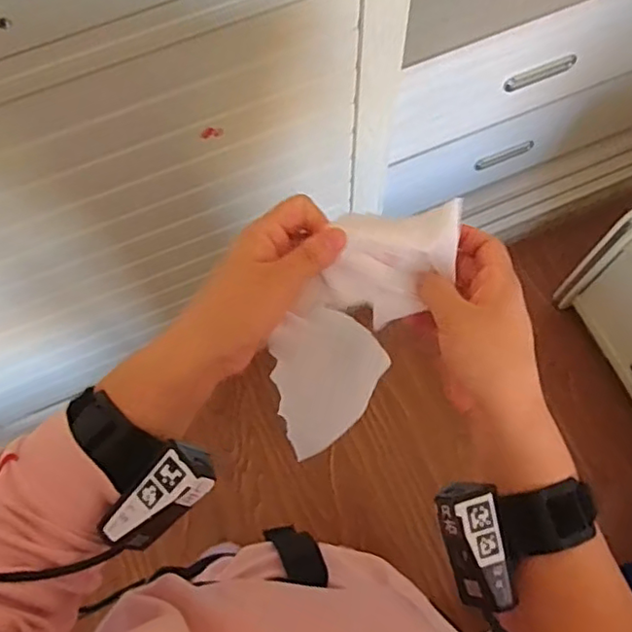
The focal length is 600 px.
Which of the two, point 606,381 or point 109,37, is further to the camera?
point 606,381

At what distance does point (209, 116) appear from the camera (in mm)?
737

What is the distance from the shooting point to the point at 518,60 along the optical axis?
1.05 meters

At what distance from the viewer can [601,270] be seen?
4.118 ft

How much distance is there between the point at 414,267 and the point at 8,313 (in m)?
0.77

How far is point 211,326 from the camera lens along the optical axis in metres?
0.35

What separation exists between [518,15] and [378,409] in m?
0.81

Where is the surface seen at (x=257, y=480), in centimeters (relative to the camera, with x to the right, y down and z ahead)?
(-13.0, 36.4, 133.4)

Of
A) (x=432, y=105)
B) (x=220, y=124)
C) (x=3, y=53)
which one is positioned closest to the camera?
(x=3, y=53)

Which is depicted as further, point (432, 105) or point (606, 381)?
point (606, 381)

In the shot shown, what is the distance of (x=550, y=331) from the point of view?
1467mm

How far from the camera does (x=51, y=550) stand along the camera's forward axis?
345 mm

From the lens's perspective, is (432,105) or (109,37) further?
(432,105)

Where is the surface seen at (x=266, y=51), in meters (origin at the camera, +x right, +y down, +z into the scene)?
(-0.055, -0.296, 0.677)

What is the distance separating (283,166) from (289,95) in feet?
0.49

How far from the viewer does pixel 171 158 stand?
784 millimetres

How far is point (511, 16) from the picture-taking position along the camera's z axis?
0.95 m

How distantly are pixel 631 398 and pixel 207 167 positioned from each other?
3.477ft

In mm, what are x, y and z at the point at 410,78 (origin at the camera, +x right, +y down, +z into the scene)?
(147, -370, 940)

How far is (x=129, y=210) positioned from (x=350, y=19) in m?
0.39

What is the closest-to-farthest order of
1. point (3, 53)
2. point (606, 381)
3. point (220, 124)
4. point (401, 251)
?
point (401, 251) < point (3, 53) < point (220, 124) < point (606, 381)

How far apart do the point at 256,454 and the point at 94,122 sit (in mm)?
958

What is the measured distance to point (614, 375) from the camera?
138.3 cm
